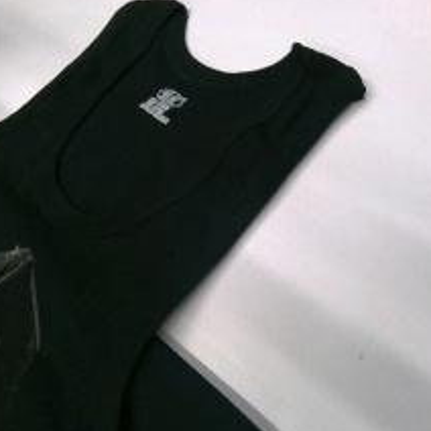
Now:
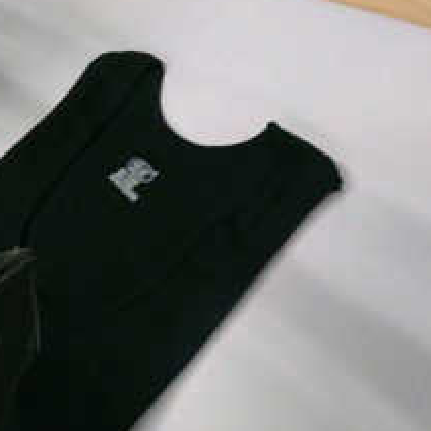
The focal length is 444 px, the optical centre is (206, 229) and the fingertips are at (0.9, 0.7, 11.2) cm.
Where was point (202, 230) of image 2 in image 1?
[233, 141]
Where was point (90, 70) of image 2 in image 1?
[116, 17]
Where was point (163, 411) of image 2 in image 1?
[205, 298]
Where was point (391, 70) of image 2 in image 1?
out of view
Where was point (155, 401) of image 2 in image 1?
[194, 287]
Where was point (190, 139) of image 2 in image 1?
[217, 68]
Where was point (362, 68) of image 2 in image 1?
out of view
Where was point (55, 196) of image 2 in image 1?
[88, 125]
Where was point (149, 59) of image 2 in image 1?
[174, 5]
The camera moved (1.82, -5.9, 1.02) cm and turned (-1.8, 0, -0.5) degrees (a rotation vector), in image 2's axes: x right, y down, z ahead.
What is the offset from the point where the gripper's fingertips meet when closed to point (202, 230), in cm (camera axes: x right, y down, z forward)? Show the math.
Match in image 1: (233, 141)
Lens distortion: small
Without the rotation = (233, 141) rotated by (1.8, 0, 0.5) degrees = (234, 127)
Disparity in y = 127 - 230 = -103 px
Pixels from centre = 127 - 229 = -102 px
Depth = (focal length · move down - pixels from centre · move ahead) / disparity = (444 · (-5.9) - (-102) · 1.02) / (-103) = (-2619.6 - (-104.04)) / (-103) = -2515.56 / (-103) = 24.4 cm
Right of the camera = (x - centre x) · depth / focal length = (202 - 206) · 24.4 / 444 = -0.2 cm
Down from the camera = (y - centre y) · depth / focal length = (230 - 229) · 24.4 / 444 = 0.1 cm
From the fingertips = (right, down, depth) - fingertips = (-0.2, 0.1, 24.4) - (0.9, 0.7, 11.2) = (-1.1, -0.6, 13.2) cm
Would closing now pinch that exact spot? no
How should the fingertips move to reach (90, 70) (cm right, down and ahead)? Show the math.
Match in image 1: (116, 17)
Lens distortion: small
Without the rotation = (116, 17) rotated by (1.8, 0, 0.5) degrees = (117, -1)
Disparity in y = -1 - 70 = -71 px
Pixels from centre = -1 - 229 = -230 px
Depth = (focal length · move down - pixels from centre · move ahead) / disparity = (444 · (-5.9) - (-230) · 1.02) / (-71) = (-2619.6 - (-234.6)) / (-71) = -2385 / (-71) = 33.6 cm
Right of the camera = (x - centre x) · depth / focal length = (90 - 206) · 33.6 / 444 = -8.8 cm
Down from the camera = (y - centre y) · depth / focal length = (70 - 229) · 33.6 / 444 = -12.0 cm
From the fingertips = (right, down, depth) - fingertips = (-8.8, -12.0, 33.6) - (0.9, 0.7, 11.2) = (-9.7, -12.7, 22.4) cm
Would closing now pinch that exact spot? no
